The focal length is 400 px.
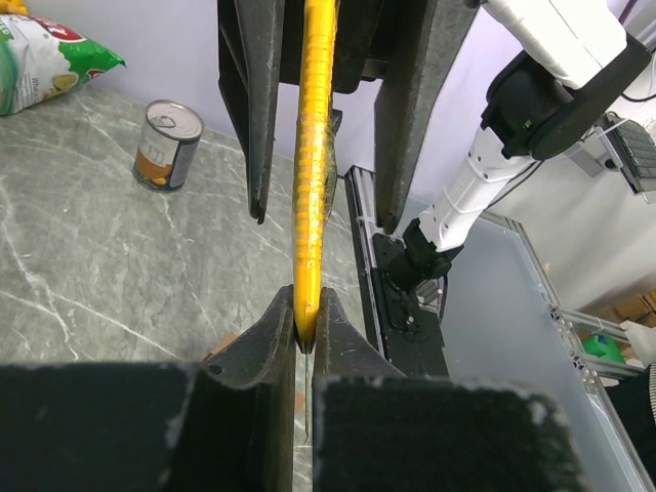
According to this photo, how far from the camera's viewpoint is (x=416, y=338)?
0.66 metres

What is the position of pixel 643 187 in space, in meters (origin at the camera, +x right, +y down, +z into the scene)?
(0.511, -0.099, 0.640)

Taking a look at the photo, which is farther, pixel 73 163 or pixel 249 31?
pixel 73 163

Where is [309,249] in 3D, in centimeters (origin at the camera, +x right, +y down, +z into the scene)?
(-0.5, 0.0, 11.7)

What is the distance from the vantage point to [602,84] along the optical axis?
36.7 cm

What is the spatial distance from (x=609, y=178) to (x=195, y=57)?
1.09m

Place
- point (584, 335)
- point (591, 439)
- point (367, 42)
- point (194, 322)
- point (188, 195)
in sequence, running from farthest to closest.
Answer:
1. point (584, 335)
2. point (591, 439)
3. point (188, 195)
4. point (194, 322)
5. point (367, 42)

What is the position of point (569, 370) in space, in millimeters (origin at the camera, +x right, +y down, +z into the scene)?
(510, 256, 834)

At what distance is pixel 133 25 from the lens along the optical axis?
62.1 cm

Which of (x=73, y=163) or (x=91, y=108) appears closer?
(x=73, y=163)

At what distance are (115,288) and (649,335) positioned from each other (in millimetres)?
1103

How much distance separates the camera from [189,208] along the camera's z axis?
59.0 cm

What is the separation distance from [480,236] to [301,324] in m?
0.96

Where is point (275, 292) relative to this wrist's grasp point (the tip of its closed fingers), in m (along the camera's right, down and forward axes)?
(-0.068, 0.046, 0.429)

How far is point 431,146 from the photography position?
86.1 cm

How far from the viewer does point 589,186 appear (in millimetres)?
1102

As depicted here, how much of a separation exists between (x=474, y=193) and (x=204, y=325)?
0.38 metres

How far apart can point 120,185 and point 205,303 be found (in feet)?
0.69

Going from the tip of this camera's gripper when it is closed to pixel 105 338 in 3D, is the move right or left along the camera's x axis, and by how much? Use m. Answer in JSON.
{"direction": "left", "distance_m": 0.233}

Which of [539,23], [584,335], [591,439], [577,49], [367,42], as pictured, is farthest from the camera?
[584,335]

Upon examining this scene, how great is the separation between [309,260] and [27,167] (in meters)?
0.55

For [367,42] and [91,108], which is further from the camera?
[91,108]

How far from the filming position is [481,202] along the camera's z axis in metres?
0.52

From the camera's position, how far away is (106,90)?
2.132 ft

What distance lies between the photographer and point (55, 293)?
1.412 feet

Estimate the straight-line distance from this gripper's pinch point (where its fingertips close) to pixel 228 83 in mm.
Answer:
92

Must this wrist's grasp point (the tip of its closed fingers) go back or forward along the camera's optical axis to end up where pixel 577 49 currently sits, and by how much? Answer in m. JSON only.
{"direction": "forward", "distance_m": 0.186}
